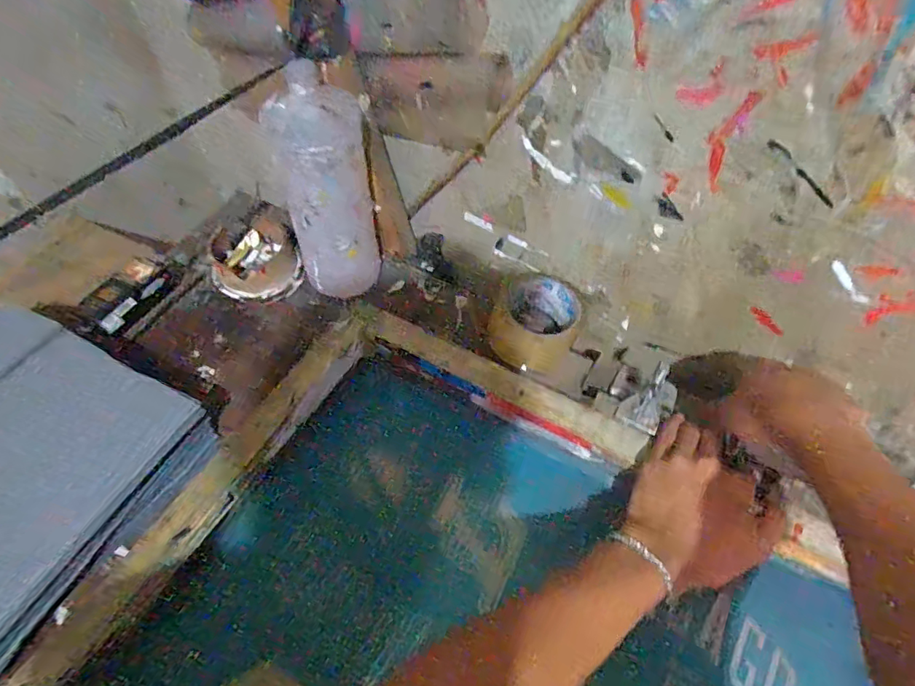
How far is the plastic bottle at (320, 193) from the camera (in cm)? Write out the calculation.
Edge pixels: (292, 60), (364, 293)
Real size ≈ 23.2 cm
Apparent size = sqrt((364 - 292)^2 + (293 - 60)^2) = 244 px
Focal length ≈ 510 px
Depth = focal length * real size / apparent size = 510 * 23.2 / 244 = 48.5 cm
